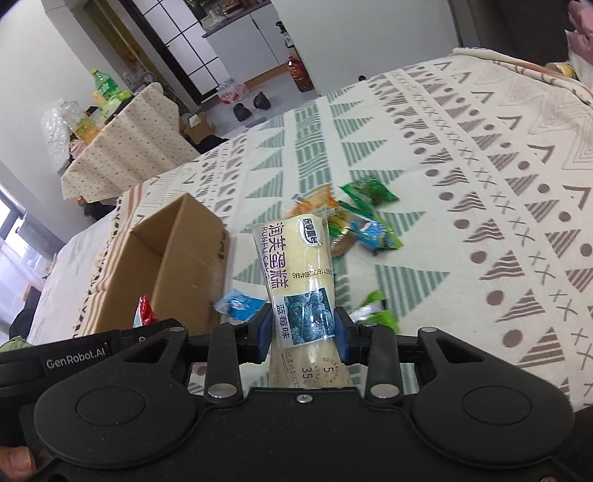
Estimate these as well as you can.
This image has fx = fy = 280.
Could you check if the surface at 420,142 is closer to the camera than 10 cm? No
Depth estimate for the surface at 88,95, please. (in cm) 114.8
Please report the distance between the lens and the surface at 370,66. (in cm) 130.0
Could you check which is nearer to the camera, the surface at 478,258 or the surface at 313,322? surface at 313,322
